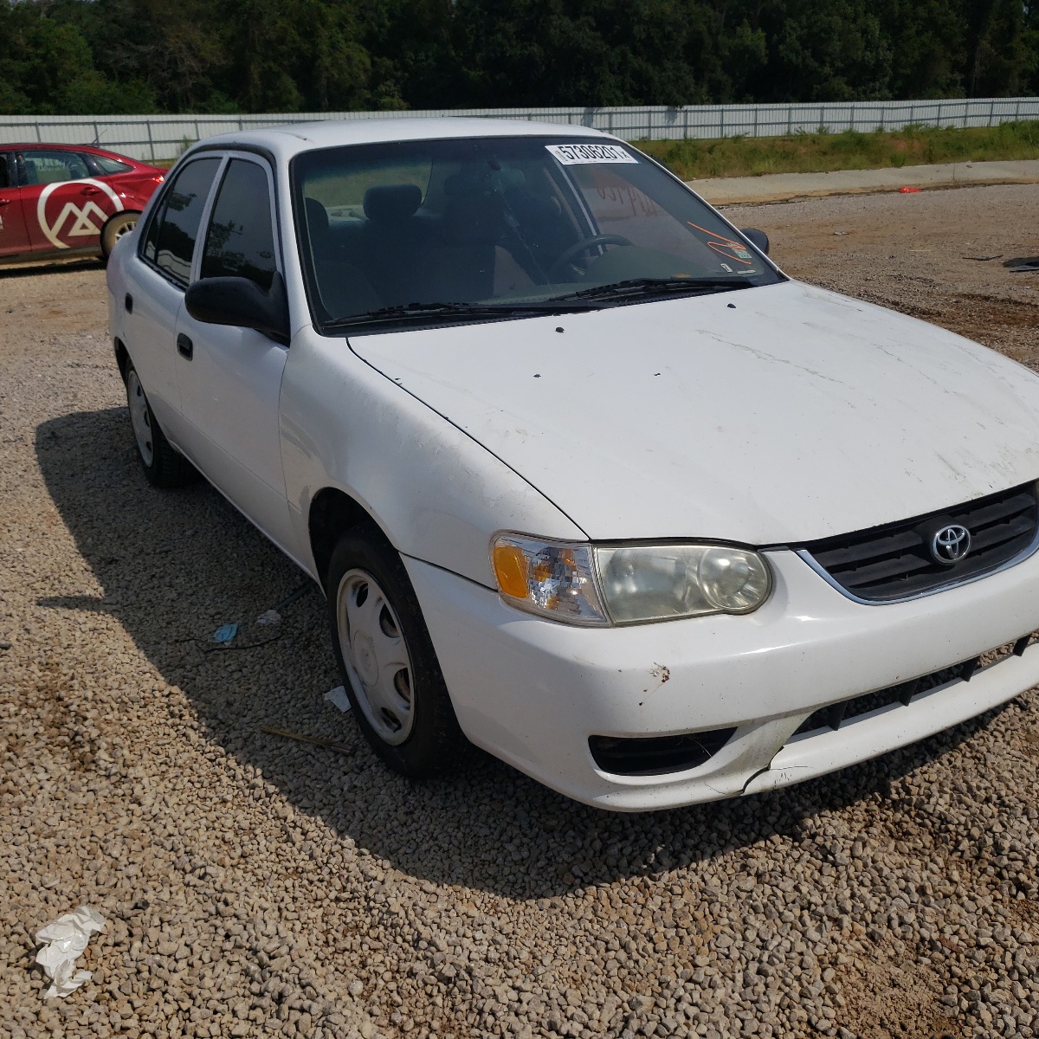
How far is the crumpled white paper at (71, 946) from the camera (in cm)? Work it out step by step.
Opposite edges: (79, 906), (56, 996)
Physical span ~ 21.1 cm
Span in the image = sqrt((79 - 56)**2 + (996 - 906)**2) = 93 px
Focal length ~ 1140 px
Distance from the camera = focal length * physical span / span in the image = 1140 * 21.1 / 93 = 258.6 cm
